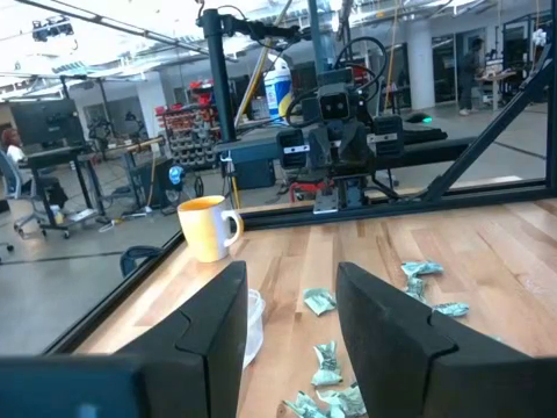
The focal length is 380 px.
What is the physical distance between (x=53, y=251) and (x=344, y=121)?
3115mm

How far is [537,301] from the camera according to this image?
13.56 inches

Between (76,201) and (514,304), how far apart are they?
4.135 meters

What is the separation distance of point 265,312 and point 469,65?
3.846 metres

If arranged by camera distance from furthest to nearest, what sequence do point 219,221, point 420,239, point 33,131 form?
point 33,131 → point 219,221 → point 420,239

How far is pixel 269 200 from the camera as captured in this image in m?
0.735

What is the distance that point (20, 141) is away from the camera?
3192mm

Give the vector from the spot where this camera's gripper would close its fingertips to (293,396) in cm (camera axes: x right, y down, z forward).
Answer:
(0.7, 12.4, 17.7)

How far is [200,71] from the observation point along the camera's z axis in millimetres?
3973

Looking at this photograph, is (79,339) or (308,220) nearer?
(79,339)

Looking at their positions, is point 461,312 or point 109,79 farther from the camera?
point 109,79

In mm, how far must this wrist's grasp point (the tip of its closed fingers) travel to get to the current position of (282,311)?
291

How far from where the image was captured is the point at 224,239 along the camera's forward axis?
21.25 inches

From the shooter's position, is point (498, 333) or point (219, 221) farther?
point (219, 221)

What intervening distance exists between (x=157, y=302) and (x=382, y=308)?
412mm

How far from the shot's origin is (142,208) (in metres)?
3.501

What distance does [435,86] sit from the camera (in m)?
3.542

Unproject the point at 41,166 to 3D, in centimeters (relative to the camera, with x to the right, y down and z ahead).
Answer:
(-209.9, -37.5, 319.7)

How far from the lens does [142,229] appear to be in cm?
306.6

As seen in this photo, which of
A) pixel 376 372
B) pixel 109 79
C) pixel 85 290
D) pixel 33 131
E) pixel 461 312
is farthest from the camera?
pixel 109 79

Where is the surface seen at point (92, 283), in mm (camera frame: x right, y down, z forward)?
(-1191, 478, 2325)

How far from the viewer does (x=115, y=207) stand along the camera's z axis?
12.397 ft

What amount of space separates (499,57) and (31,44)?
14.776 ft

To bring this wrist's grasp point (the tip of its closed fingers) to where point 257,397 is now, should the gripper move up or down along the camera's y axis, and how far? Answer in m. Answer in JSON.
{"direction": "down", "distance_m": 0.127}

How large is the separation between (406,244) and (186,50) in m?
4.031

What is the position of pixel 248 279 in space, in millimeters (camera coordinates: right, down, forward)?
(-37, 86, 461)

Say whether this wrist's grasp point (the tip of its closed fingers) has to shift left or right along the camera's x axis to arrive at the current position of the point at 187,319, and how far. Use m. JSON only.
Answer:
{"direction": "left", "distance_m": 0.021}
